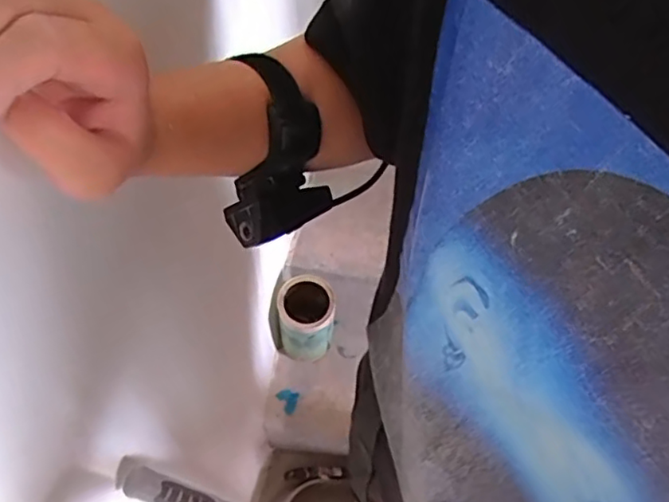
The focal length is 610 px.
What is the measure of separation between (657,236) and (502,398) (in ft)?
0.34

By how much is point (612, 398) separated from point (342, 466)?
46.28 inches

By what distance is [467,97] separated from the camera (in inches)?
9.30

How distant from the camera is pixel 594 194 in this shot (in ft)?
0.68

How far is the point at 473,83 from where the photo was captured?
0.762 ft

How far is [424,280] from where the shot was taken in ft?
0.92

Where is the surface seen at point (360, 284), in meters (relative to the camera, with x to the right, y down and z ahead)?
(0.052, 0.066, 1.222)

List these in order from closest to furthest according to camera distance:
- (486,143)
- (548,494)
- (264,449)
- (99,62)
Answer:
(99,62) < (486,143) < (548,494) < (264,449)

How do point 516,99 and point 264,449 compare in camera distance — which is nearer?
point 516,99

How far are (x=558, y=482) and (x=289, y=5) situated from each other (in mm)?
780

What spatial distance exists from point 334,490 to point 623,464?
1.09 meters

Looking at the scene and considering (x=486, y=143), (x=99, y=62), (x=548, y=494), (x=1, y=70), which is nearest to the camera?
(x=1, y=70)

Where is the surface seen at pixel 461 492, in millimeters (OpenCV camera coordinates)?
(64, 121, 306)

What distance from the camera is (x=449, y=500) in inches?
12.16

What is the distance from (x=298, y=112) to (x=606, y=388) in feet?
0.76

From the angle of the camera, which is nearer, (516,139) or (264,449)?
(516,139)

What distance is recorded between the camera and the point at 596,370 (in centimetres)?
21.9

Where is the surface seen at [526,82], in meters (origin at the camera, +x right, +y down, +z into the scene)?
(0.069, -0.061, 0.220)

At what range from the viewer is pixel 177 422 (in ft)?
2.10

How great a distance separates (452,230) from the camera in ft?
0.84

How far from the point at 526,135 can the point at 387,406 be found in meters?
0.24

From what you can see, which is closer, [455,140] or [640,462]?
[640,462]

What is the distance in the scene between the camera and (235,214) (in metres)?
0.38
